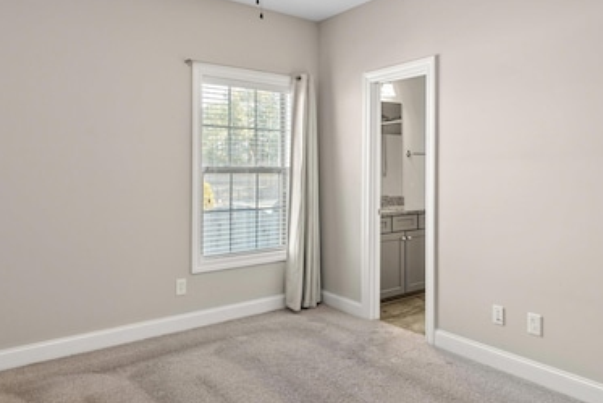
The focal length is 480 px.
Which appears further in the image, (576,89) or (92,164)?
(92,164)

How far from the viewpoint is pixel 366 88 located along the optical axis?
4.21m

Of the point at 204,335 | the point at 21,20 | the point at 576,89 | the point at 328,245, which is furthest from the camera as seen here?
the point at 328,245

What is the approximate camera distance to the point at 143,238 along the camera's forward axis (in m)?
3.87

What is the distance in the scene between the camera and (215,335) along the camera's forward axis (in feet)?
12.9

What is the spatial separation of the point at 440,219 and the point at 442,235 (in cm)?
12

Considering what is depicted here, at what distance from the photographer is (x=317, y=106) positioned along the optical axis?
4.78 metres

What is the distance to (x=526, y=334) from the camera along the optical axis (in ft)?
10.1

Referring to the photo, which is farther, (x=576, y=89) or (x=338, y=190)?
(x=338, y=190)

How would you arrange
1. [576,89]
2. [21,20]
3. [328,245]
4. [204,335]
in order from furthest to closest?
[328,245] → [204,335] → [21,20] → [576,89]

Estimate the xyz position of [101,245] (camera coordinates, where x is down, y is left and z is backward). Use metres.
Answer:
(0.32, 1.48, -3.68)

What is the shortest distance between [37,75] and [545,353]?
381 centimetres

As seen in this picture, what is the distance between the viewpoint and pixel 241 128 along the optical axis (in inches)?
171

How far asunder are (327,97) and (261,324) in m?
2.21

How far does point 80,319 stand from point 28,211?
0.87m

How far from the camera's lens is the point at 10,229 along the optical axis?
333 centimetres

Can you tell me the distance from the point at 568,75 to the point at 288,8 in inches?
100

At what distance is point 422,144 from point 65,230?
3.73 meters

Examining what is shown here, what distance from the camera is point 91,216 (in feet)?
11.9

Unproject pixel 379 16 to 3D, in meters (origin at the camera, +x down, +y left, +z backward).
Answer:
(-1.60, -0.68, -4.05)

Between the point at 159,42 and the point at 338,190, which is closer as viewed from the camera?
the point at 159,42

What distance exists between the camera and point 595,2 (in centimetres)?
261

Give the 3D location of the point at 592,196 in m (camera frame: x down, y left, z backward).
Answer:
(-0.03, -1.68, -2.68)
